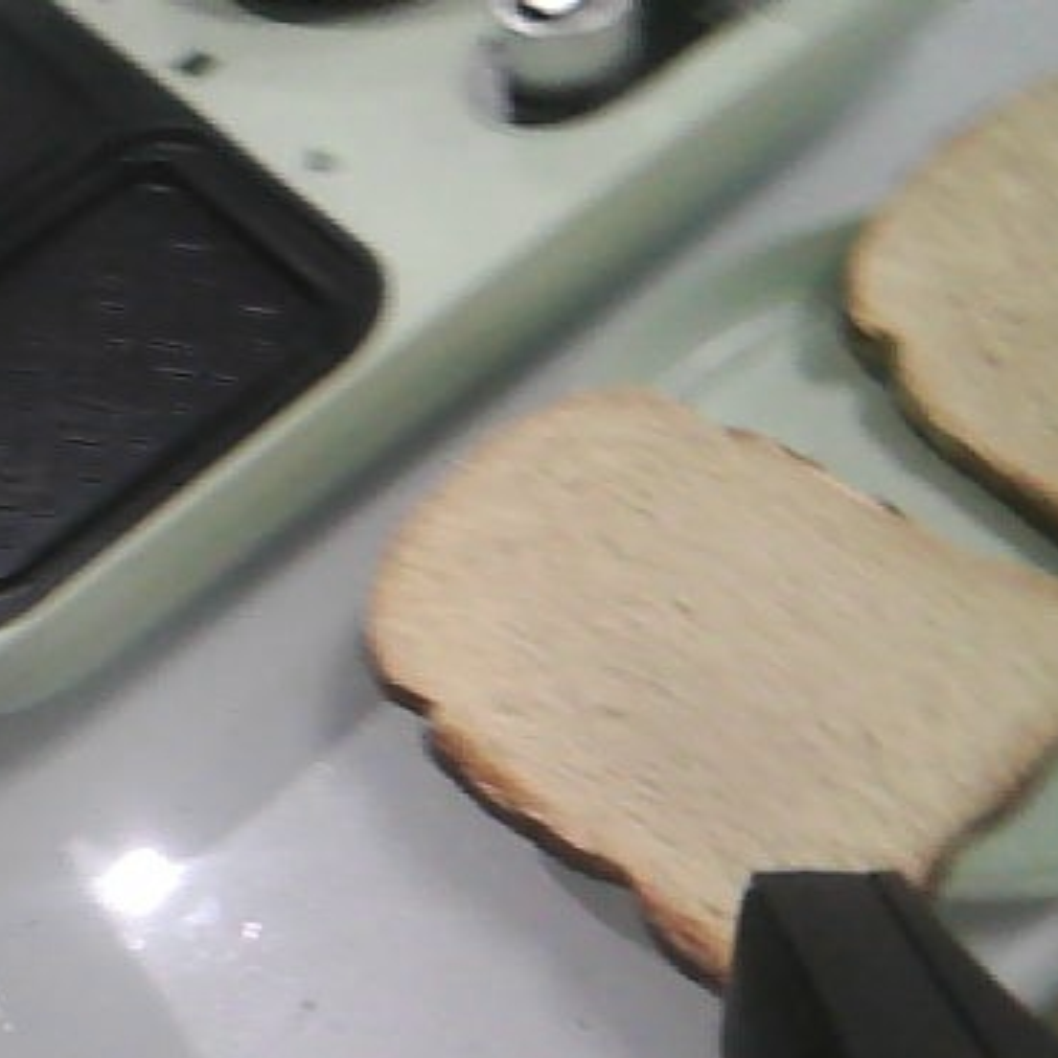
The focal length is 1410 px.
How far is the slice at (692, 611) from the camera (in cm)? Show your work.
Physical span ≈ 13.2 cm
Opposite edges: (490, 441), (961, 837)
Span in the image = sqrt((961 - 490)^2 + (837 - 441)^2) = 615 px
Distance from the camera = focal length * physical span / span in the image = 1410 * 13.2 / 615 = 30.3 cm
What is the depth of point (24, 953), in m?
0.337
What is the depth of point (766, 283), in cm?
36.0
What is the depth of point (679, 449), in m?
0.320
